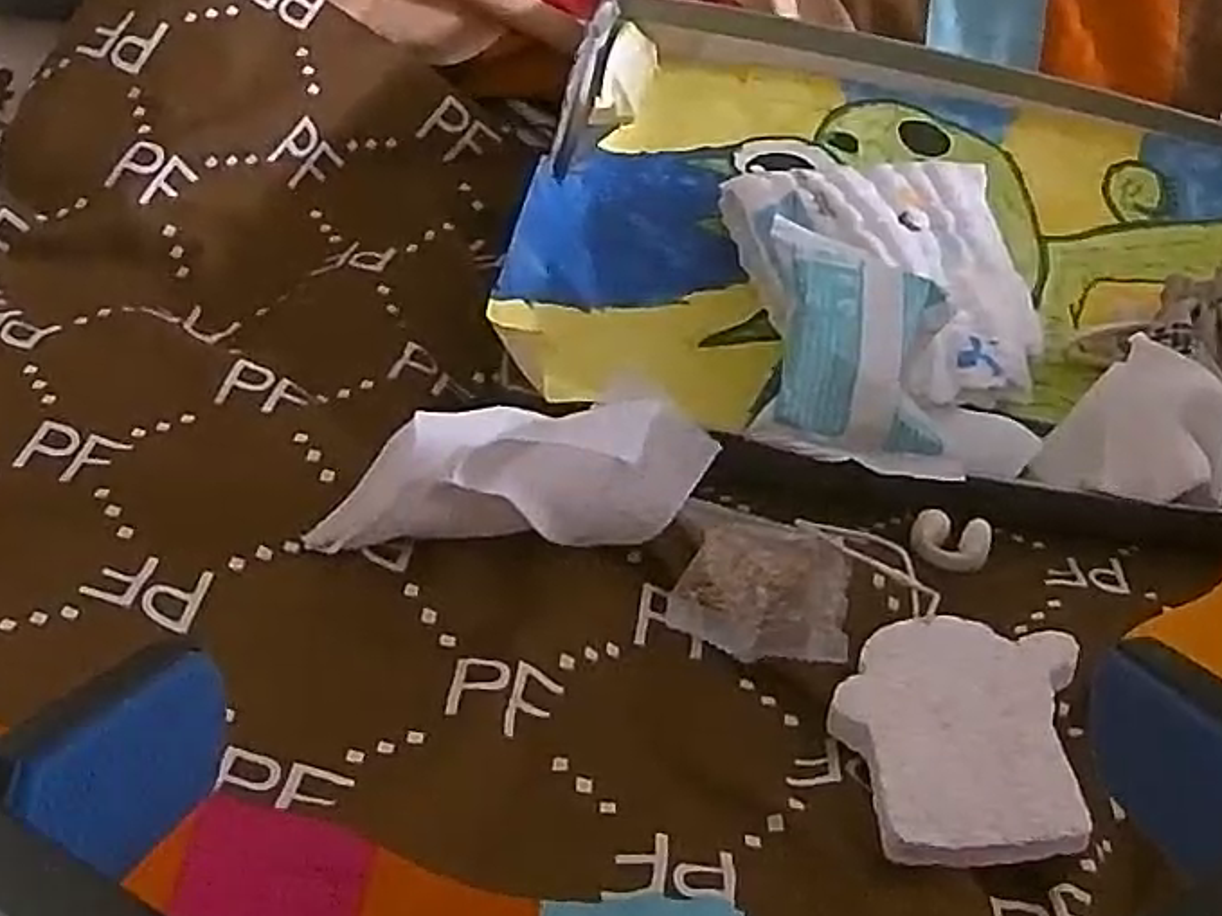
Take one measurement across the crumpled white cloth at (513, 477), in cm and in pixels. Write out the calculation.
Real span ≈ 10.8 cm
Endpoints: (356, 484), (707, 469)
Span in pixels = √((707 - 356)² + (484 - 469)²) = 351 px
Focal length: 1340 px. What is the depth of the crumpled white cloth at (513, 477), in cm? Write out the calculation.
Depth = focal length · real span / span in pixels = 1340 · 10.8 / 351 = 41.2 cm
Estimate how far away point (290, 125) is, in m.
0.564
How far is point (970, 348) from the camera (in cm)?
52.0
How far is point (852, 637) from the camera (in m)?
0.402
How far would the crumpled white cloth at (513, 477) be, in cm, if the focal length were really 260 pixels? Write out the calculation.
Depth = focal length · real span / span in pixels = 260 · 10.8 / 351 = 8.0 cm
